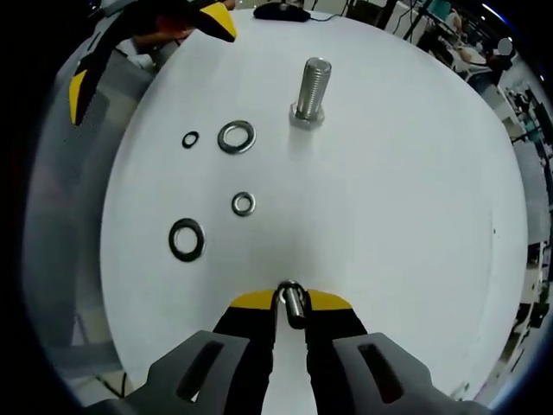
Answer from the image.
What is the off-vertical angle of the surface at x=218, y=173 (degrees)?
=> 90°
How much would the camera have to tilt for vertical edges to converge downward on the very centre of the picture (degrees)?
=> 10°
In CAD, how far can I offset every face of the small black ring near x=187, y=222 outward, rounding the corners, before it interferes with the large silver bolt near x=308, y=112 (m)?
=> 0.12 m
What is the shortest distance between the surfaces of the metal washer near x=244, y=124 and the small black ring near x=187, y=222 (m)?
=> 0.06 m
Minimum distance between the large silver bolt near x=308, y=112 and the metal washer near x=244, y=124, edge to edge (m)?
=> 0.03 m
